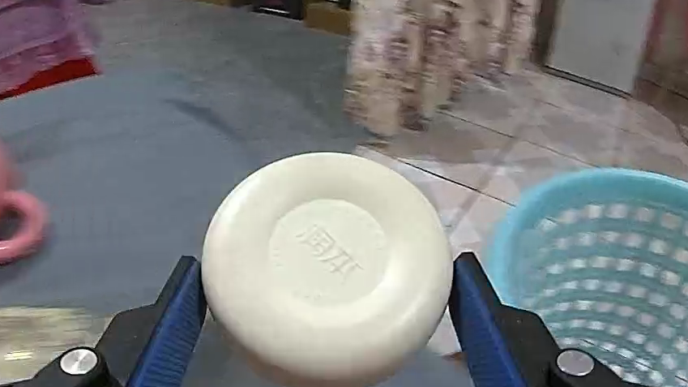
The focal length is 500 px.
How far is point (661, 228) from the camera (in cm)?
31.8
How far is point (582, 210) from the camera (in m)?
0.326
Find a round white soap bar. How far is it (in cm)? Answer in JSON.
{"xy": [326, 271], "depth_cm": 10.7}
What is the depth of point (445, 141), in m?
1.304
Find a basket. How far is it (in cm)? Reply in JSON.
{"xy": [634, 259], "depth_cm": 33.6}
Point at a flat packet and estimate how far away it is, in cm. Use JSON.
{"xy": [2, 341], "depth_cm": 17.9}
